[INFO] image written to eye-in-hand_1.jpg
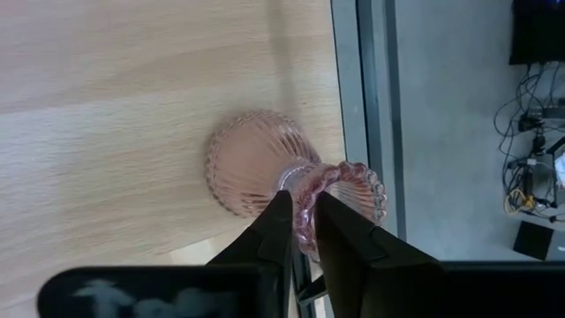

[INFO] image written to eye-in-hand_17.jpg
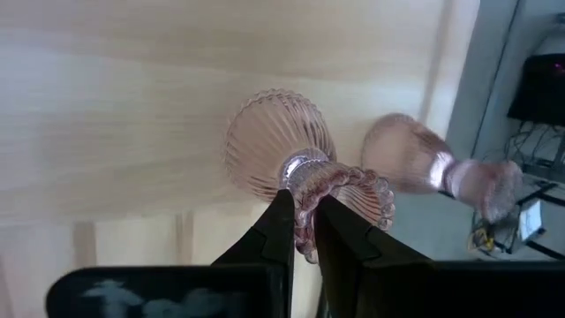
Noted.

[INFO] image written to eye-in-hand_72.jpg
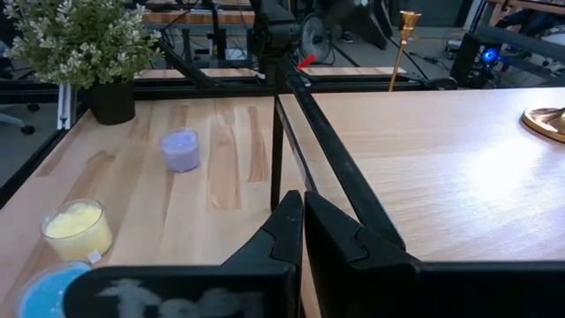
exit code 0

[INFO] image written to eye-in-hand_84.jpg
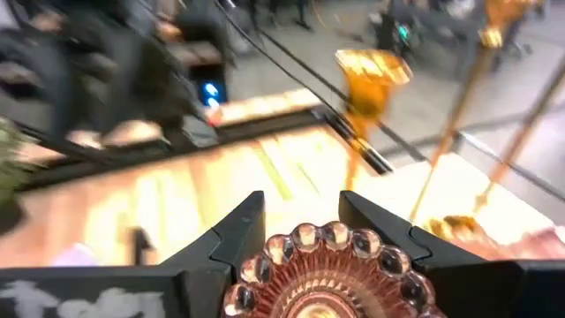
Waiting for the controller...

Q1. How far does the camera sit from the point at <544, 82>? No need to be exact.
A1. 2904 mm

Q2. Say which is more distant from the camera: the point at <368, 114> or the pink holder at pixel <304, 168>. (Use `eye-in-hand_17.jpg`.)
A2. the point at <368, 114>

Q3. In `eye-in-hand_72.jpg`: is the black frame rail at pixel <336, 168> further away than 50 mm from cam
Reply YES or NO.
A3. YES

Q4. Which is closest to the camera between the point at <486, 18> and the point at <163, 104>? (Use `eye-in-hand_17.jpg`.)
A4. the point at <163, 104>

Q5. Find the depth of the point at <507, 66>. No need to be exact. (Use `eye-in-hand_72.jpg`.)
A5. 3248 mm

